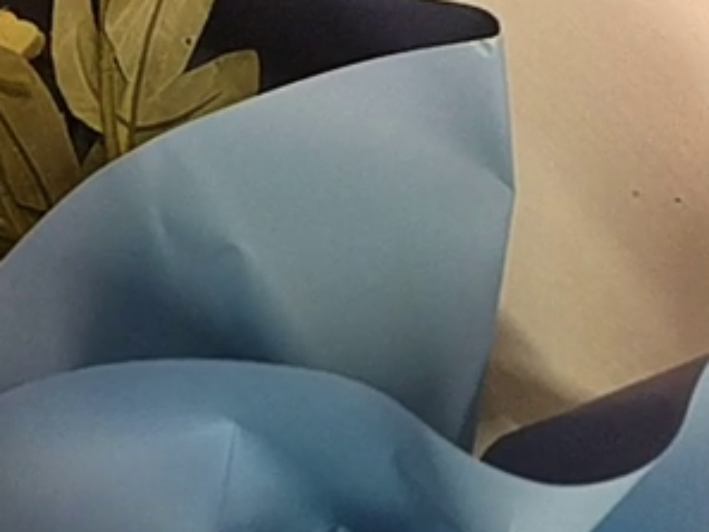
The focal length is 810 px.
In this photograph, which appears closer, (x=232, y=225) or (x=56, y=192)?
(x=232, y=225)

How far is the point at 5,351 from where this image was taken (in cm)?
14.4

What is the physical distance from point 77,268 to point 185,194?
0.083 ft

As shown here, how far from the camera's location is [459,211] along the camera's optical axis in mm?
179

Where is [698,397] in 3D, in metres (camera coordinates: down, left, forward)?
(0.018, -0.051, 0.111)

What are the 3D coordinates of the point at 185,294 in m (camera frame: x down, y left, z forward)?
(0.005, 0.033, 0.158)

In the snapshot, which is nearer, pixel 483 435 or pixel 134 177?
pixel 134 177

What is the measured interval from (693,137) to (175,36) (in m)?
0.151

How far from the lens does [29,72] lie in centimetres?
20.1

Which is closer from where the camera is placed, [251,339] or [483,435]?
[251,339]

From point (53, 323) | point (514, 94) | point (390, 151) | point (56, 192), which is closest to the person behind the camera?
point (53, 323)

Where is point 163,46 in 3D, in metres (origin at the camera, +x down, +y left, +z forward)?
(-0.056, 0.048, 0.198)

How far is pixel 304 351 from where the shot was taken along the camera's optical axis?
0.531 feet

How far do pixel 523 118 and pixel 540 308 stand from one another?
57 millimetres

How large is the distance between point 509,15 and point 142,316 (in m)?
0.150

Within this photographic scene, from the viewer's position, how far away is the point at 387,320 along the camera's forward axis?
0.557ft

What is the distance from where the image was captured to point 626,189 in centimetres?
22.5

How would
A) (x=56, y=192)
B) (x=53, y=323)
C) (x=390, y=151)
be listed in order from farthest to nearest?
(x=56, y=192) → (x=390, y=151) → (x=53, y=323)

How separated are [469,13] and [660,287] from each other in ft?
0.317

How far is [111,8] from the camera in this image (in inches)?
7.44

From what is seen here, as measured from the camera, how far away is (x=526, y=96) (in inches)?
9.15

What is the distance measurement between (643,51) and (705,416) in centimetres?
15.9

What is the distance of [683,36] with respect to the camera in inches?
9.44
